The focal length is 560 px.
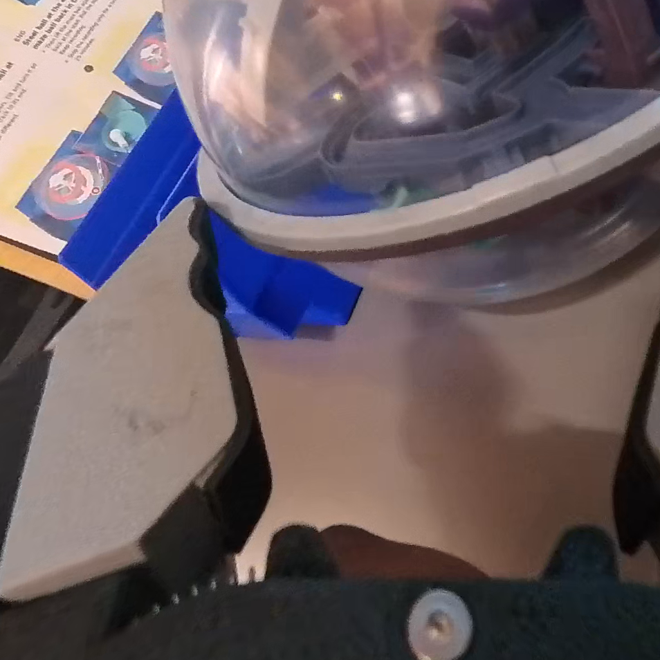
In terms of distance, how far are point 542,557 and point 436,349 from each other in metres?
0.089

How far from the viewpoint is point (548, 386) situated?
0.171 metres

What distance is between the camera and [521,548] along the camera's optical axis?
158 mm

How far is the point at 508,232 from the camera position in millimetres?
88

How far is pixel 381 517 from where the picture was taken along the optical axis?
209mm

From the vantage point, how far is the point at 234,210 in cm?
12.0

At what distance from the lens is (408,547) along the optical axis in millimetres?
168

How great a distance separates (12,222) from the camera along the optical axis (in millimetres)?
445

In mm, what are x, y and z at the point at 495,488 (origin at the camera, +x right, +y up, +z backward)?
(53, -47, -174)

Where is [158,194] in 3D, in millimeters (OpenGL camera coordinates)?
(-117, 102, -424)

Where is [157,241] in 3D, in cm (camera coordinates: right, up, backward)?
(-3.1, 1.8, -11.5)

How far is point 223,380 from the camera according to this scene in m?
0.086

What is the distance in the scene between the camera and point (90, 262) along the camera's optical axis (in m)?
0.411
